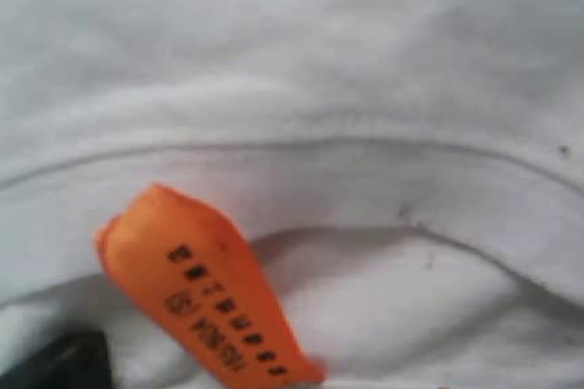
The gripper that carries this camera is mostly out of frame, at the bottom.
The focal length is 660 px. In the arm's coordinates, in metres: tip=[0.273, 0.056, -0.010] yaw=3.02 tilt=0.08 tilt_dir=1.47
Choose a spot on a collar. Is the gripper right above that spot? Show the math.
Collar: at (380, 176)
Going straight down, the gripper lands at: (373, 377)
Error right in the image ≈ 0.000 m
Error up in the image ≈ 0.038 m
Image right, in the arm's axes = (cos(yaw), sin(yaw)) = (cos(3.02), sin(3.02)) = (-0.993, 0.121)
Image up, in the arm's axes = (-sin(yaw), cos(yaw)) = (-0.121, -0.993)
Move = error right × image right + error up × image up = 0.000 × (-0.993, 0.121) + 0.038 × (-0.121, -0.993) = (-0.005, -0.038) m
New position = tip + move = (0.273, 0.056) + (-0.005, -0.038) = (0.268, 0.018) m
Length of the move = √((-0.005)² + (-0.038)²) = 0.038 m
Lined up (within 0.02 m)? 0.038 ≥ 0.02, so no
